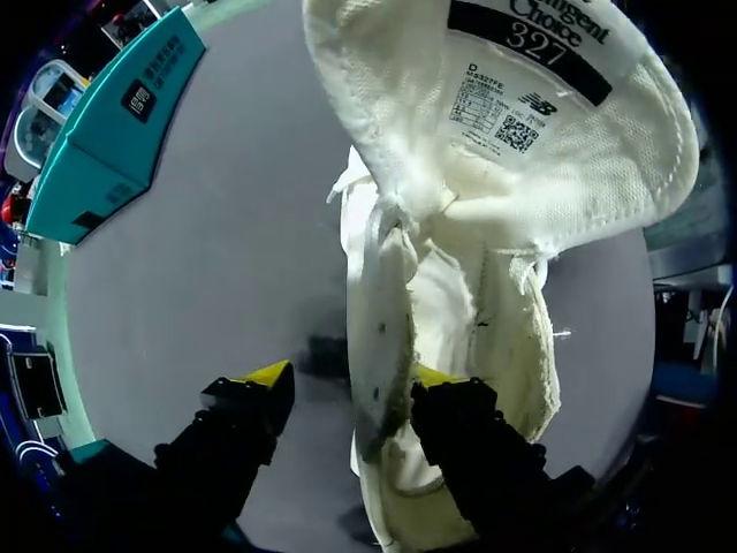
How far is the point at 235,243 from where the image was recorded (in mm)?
180

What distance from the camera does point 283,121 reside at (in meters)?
0.195

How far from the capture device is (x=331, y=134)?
0.188 meters

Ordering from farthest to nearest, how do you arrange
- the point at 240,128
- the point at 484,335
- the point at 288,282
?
the point at 240,128, the point at 288,282, the point at 484,335

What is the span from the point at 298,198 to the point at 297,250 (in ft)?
0.139

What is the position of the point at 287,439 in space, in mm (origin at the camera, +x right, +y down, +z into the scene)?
(-58, 130, 156)

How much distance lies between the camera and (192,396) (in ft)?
0.540

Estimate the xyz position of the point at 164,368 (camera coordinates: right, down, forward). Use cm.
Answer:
(-19.3, 9.1, 17.0)

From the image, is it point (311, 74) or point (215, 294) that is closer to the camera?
point (215, 294)

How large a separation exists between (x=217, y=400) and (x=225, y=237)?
0.506 ft

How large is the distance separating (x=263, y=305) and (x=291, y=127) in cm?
16.4

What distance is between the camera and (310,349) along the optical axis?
16.5 centimetres

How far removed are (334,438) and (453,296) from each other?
0.443 feet

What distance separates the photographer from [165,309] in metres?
0.178

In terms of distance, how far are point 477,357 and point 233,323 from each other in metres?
0.182

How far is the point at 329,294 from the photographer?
169 mm

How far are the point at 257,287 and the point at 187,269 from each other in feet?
0.264

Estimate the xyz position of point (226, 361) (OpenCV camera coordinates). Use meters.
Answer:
(-0.108, 0.069, 0.168)

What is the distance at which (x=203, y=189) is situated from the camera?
7.53 inches

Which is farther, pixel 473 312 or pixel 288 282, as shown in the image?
pixel 288 282

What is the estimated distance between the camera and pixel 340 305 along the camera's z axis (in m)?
0.167

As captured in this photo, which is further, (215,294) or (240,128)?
(240,128)

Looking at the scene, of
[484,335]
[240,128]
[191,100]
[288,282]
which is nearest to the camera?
[484,335]
